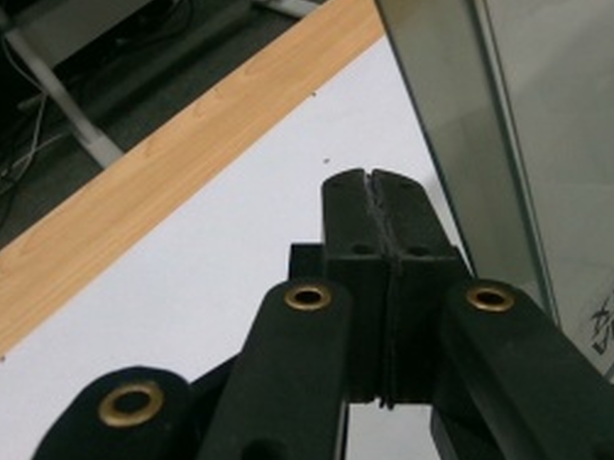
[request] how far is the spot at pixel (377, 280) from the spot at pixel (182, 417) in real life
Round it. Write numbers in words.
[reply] four centimetres
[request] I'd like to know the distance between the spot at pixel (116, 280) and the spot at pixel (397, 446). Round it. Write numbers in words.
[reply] fifteen centimetres
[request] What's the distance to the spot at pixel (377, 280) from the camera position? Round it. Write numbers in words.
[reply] nine centimetres
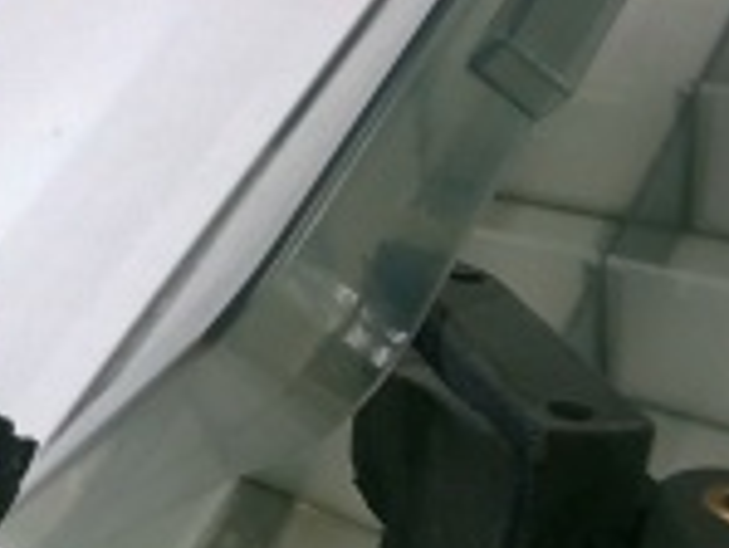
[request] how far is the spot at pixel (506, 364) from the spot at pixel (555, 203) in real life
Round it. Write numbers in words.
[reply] nineteen centimetres
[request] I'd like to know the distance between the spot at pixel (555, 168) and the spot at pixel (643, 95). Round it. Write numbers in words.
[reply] three centimetres
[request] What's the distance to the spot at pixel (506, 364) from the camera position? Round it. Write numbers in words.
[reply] nine centimetres
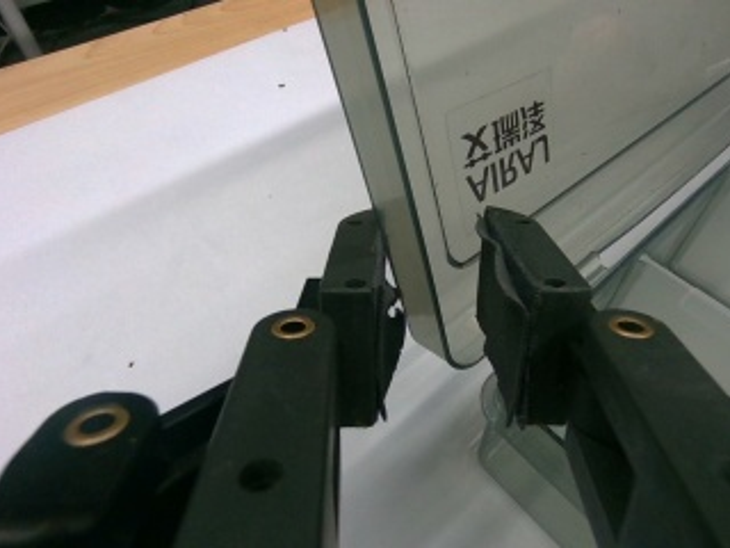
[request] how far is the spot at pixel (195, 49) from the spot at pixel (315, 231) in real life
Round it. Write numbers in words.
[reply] nineteen centimetres
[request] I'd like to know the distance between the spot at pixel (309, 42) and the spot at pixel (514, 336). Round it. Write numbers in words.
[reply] twenty-three centimetres
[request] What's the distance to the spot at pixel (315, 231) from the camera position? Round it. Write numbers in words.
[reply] seventeen centimetres
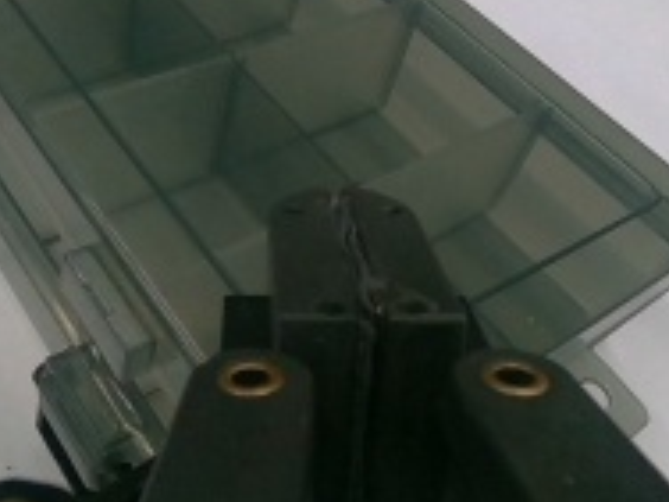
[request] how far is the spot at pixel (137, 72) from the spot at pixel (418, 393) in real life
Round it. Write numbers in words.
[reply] seventeen centimetres
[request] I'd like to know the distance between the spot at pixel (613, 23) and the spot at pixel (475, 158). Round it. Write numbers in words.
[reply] seventeen centimetres
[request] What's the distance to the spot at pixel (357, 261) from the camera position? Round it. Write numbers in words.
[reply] nine centimetres
